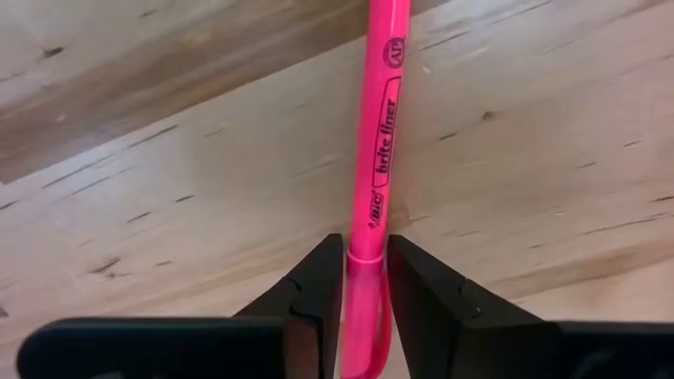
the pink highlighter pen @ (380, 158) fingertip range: 3.3cm
